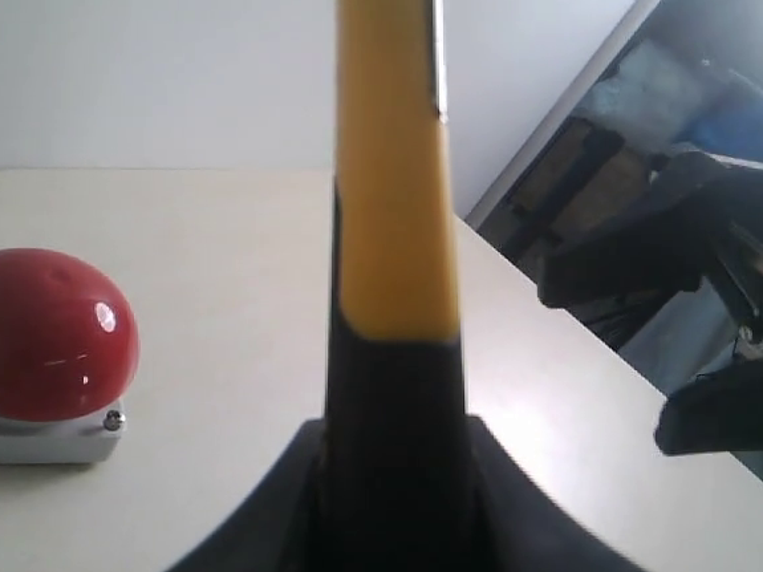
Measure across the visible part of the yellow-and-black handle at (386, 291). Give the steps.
Real size ≈ 1.6 cm
Opposite edges: (333, 291), (455, 291)
Apparent size = 455 − 333 = 122 px
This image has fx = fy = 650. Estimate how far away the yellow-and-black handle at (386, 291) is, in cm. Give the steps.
Depth = focal length × real size / apparent size = 650 × 1.6 / 122 = 8.5 cm
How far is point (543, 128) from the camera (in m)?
1.377
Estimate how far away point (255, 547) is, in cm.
7.2
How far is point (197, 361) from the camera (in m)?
0.421
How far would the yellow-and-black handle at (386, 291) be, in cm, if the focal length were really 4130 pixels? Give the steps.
Depth = focal length × real size / apparent size = 4130 × 1.6 / 122 = 54.2 cm
